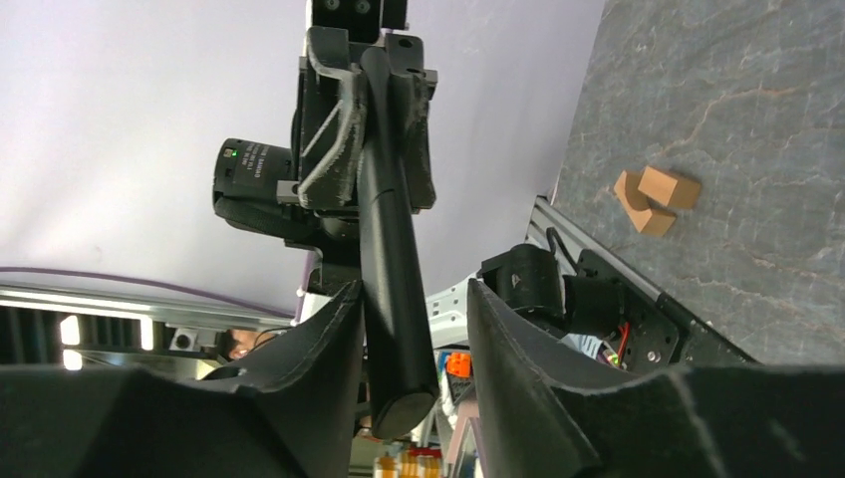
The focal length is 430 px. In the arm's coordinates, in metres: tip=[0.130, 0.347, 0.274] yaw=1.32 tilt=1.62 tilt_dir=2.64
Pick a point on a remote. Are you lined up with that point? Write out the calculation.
Remote: pixel (388, 229)
Going straight down, the gripper lands: right of the image
Gap right in the image ≈ 0.027 m, ignoring height (the point only appears left of the landing spot because of the viewpoint)
Gap up in the image ≈ -0.006 m
Image right, in the arm's axes = (cos(yaw), sin(yaw)) = (cos(1.32), sin(1.32)) = (0.248, 0.969)
Image up, in the arm's axes = (-sin(yaw), cos(yaw)) = (-0.969, 0.248)
Move = gap right * image right + gap up * image up = 0.027 * (0.248, 0.969) + (-0.006) * (-0.969, 0.248) = (0.013, 0.025) m
Target = tip + move = (0.130, 0.347) + (0.013, 0.025) = (0.143, 0.372) m
Distance to move = sqrt(0.013^2 + 0.025^2) = 0.028 m
Lined up (within 0.02 m)? 0.028 >= 0.02, so no
